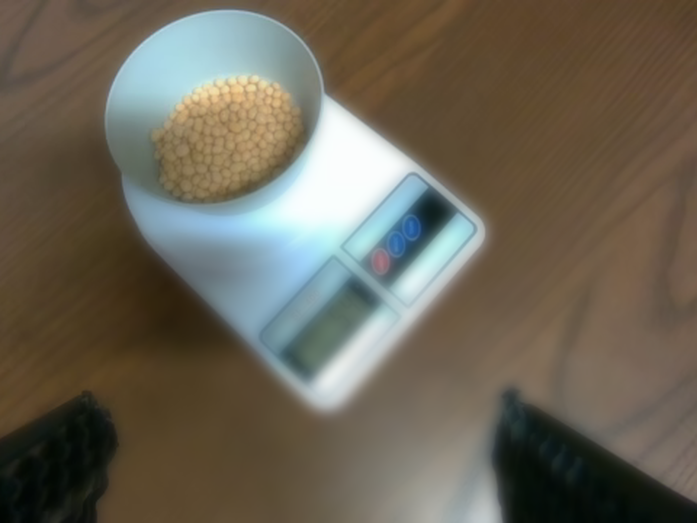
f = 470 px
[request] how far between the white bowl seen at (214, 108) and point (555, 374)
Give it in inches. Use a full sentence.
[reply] Measured in 3D, the distance from the white bowl seen at (214, 108) to point (555, 374) is 10.3 inches.
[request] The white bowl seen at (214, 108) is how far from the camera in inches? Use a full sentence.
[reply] The z-distance from the camera to the white bowl seen at (214, 108) is 11.2 inches.
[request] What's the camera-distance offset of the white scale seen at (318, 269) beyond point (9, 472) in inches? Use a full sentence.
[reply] From the viewpoint, the white scale seen at (318, 269) is farther than point (9, 472) by approximately 8.8 inches.
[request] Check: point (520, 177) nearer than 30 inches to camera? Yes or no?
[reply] Yes.
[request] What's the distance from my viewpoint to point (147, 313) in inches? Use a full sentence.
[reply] Along the camera's viewing axis, point (147, 313) is 11.9 inches out.
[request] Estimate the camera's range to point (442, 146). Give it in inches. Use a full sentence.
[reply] The distance between the camera and point (442, 146) comes out to 13.0 inches.
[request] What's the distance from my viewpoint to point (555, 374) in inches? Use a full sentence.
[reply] The depth at point (555, 374) is 11.4 inches.
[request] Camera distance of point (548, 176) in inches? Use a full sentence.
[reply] In camera coordinates, point (548, 176) has a depth of 12.7 inches.
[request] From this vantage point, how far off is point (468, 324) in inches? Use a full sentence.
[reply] Seen from the camera, point (468, 324) lies at a depth of 11.7 inches.
